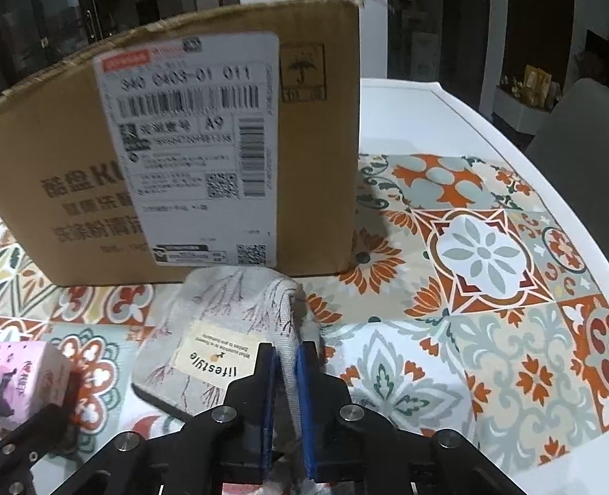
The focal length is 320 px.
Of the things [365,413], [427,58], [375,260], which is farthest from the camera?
[427,58]

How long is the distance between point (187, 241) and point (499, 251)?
21.0 cm

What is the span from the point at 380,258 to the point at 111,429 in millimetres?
192

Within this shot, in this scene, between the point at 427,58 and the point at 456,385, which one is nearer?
the point at 456,385

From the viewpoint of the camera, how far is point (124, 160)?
0.413 ft

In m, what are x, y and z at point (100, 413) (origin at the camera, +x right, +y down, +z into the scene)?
(-0.111, 0.090, 0.131)

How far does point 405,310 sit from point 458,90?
3219 millimetres

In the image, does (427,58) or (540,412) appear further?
(427,58)

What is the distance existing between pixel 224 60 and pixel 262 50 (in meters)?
0.014

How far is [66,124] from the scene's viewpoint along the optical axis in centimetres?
10.7

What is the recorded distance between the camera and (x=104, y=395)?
0.139 metres

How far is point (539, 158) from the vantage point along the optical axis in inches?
13.68

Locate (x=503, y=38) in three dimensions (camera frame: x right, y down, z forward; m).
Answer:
(1.455, -1.527, 1.592)

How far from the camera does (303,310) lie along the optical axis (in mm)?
153

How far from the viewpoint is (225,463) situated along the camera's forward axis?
0.062 m

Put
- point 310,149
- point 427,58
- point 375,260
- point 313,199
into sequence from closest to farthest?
point 310,149 → point 313,199 → point 375,260 → point 427,58

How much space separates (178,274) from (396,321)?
0.439ft

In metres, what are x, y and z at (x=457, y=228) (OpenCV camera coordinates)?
(0.117, -0.016, 0.222)

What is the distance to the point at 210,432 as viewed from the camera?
0.067 meters

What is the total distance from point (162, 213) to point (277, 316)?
3.08 inches

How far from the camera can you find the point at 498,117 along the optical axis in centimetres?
194.0

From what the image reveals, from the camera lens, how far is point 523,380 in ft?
0.443

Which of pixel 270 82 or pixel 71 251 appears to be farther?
pixel 71 251
